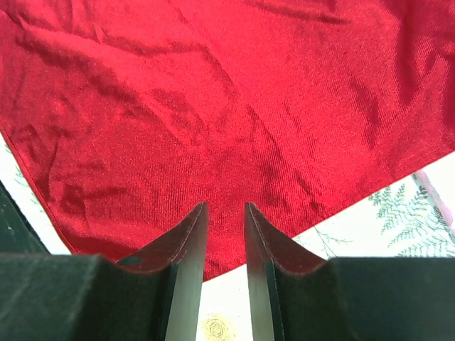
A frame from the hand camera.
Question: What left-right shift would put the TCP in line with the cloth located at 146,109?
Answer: The TCP must translate sideways to align with the cloth located at 146,109, by 78mm to the left.

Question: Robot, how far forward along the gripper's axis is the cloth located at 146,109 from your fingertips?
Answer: Only counting the approach direction, the cloth located at 146,109 is forward of the fingertip plane by 138mm.

